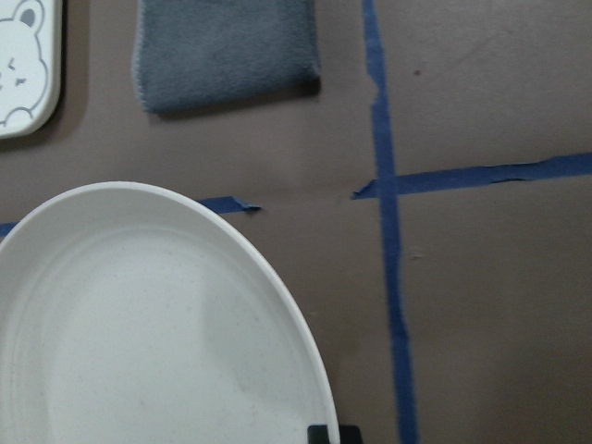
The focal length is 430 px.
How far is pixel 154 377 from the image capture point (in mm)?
197

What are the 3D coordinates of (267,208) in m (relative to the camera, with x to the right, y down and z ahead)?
(-0.017, -0.007, 0.248)

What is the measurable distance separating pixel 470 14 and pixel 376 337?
17.3cm

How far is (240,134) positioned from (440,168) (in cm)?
11.7

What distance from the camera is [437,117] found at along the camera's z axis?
0.221m

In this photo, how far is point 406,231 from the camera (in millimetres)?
221

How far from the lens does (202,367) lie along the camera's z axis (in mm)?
187

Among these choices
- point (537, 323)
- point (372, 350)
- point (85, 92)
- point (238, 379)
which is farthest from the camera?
point (85, 92)

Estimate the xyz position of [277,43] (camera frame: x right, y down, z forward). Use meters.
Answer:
(-0.011, -0.100, 0.242)

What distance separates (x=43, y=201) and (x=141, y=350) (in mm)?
163

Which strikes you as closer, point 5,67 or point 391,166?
point 391,166

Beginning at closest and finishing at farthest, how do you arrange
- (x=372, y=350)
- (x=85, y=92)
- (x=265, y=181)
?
(x=372, y=350) → (x=265, y=181) → (x=85, y=92)

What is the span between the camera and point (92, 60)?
11.84 inches

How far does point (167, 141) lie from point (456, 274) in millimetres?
190

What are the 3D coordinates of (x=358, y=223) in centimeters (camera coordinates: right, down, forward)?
(3.3, 0.1, 22.9)

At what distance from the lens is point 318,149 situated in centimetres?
24.0

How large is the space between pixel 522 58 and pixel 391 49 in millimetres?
65

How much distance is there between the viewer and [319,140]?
0.240 meters

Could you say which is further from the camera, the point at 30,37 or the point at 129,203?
the point at 30,37

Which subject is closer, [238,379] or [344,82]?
[238,379]

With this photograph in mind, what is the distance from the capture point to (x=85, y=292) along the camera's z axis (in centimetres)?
21.0

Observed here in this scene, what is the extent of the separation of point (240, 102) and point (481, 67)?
0.135m

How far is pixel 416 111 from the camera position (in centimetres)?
22.4
